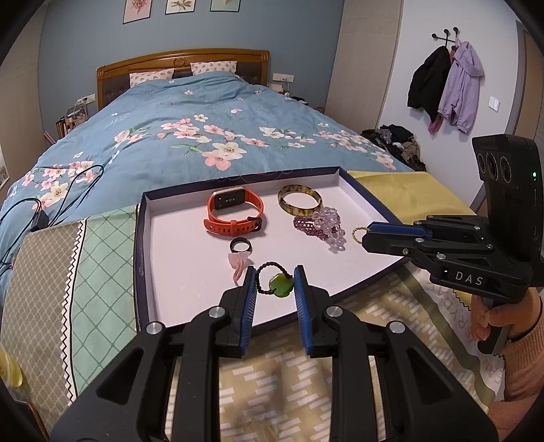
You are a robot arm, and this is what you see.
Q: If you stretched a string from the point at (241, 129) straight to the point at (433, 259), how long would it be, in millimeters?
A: It's about 806 mm.
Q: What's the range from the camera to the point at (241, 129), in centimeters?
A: It's roughly 77.5 cm from the lens.
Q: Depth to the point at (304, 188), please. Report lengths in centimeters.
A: Its depth is about 30.8 cm.
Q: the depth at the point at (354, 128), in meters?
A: I'd say 2.060 m.
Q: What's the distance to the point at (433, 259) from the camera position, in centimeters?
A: Looks like 10.6 cm.
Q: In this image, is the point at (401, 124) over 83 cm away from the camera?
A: Yes.
